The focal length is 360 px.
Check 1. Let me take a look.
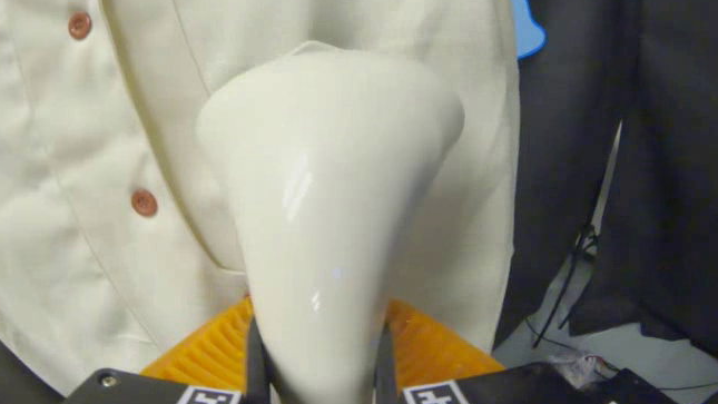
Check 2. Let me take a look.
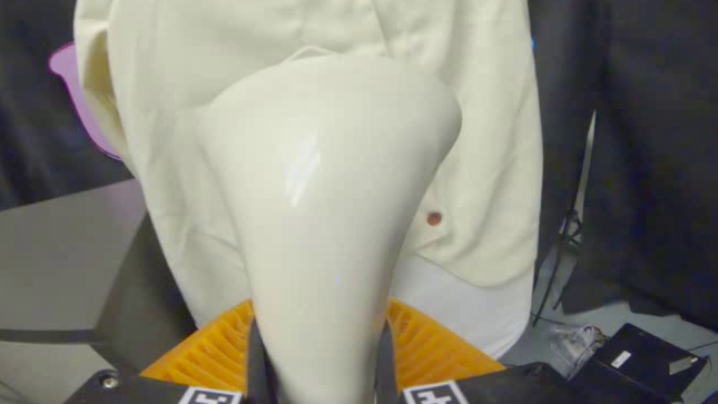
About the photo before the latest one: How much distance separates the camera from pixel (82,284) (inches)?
6.7 inches

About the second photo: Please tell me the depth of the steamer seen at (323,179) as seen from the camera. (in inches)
4.1 inches

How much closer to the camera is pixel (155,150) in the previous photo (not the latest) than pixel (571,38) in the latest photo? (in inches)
20.5 inches

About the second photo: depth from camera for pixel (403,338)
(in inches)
4.4 inches

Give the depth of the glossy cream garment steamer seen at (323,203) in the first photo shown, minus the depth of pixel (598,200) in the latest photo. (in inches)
-34.1 inches

